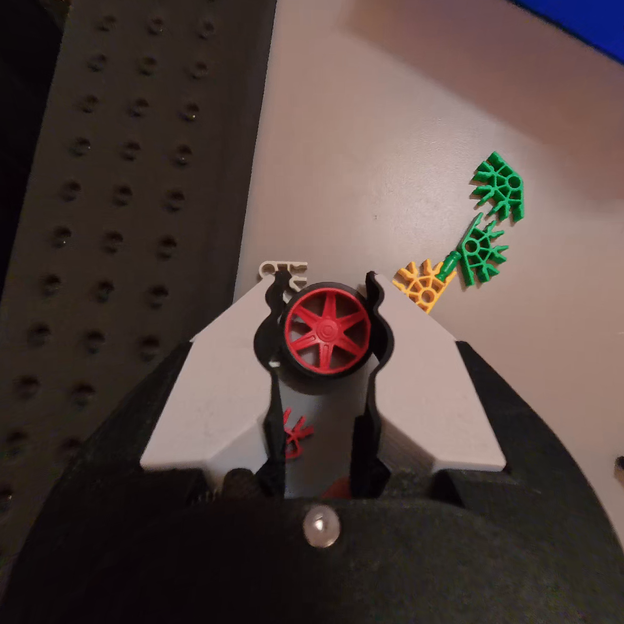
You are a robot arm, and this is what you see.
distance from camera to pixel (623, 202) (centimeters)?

16.0 centimeters

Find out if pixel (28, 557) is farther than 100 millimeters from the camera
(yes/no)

no

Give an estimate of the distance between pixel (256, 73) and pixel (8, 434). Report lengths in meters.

0.196 meters

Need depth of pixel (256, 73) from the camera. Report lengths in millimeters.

159 millimeters

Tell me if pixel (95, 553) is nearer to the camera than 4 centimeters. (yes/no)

no

